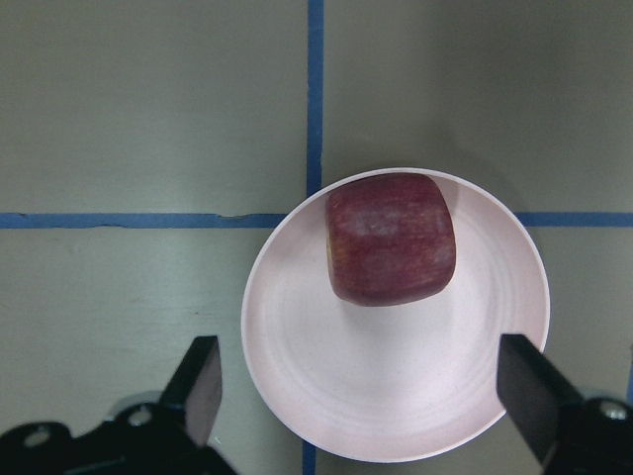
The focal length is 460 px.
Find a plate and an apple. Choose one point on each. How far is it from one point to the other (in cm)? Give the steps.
Plate: pixel (372, 383), depth ≈ 32.5 cm
Apple: pixel (392, 252), depth ≈ 22.7 cm
Offset in the image plane ≈ 9.5 cm
Depth offset = 32.5 − 22.7 = 9.8 cm
Total distance = √(offset in the image plane² + depth offset²) = √(9.5² + 9.8²) = 13.6 cm
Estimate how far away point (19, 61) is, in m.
0.28
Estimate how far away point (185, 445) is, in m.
0.08
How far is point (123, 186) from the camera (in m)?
0.30
